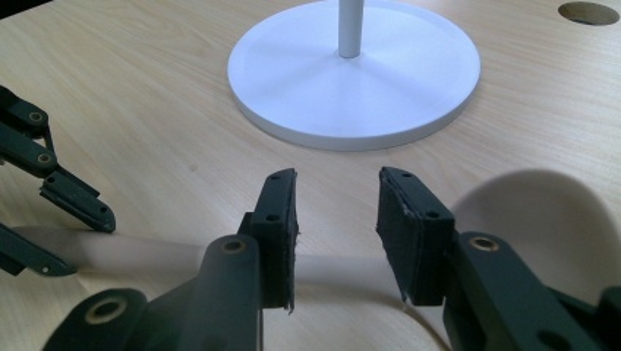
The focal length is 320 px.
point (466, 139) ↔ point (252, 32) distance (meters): 0.22
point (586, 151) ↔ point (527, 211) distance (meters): 0.07
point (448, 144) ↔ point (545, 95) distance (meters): 0.10
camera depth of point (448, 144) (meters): 0.22
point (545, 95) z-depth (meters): 0.24
